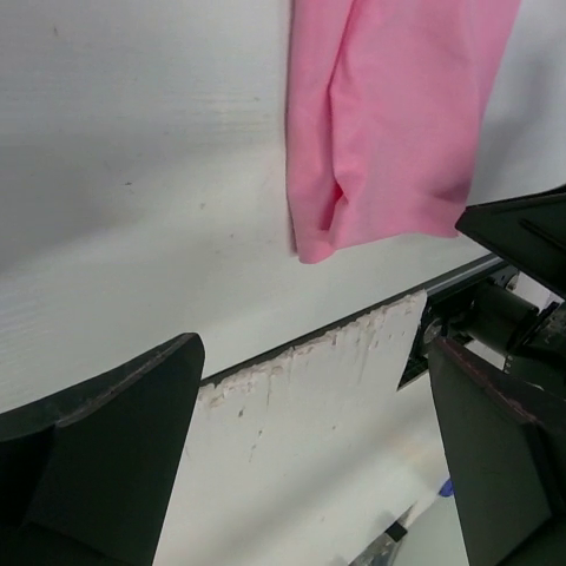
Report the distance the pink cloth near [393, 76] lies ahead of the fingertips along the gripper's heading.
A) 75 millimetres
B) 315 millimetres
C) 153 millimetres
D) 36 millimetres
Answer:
C
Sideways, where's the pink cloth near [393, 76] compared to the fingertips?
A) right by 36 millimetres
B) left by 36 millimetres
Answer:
A
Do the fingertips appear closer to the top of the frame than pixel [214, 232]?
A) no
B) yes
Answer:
A
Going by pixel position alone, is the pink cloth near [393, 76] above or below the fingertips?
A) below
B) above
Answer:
B
